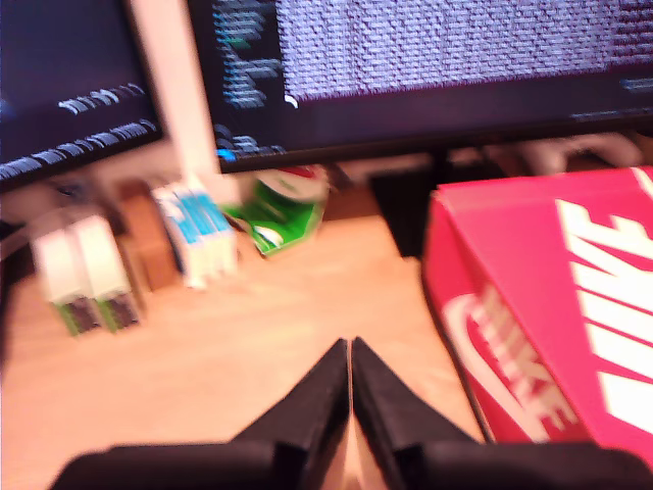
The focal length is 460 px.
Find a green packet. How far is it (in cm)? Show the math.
Position in the image: (282, 213)
Endpoints: (250, 236), (320, 174)
Apparent span = sqrt((320 - 250)**2 + (236 - 174)**2) = 94 px
Real span ~ 11.5 cm
Depth = focal length * real span / apparent span = 460 * 11.5 / 94 = 56.3 cm
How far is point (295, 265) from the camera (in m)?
0.540
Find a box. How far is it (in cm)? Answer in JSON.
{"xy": [538, 262], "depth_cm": 35.0}
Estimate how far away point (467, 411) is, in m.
0.377
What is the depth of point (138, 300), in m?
0.499
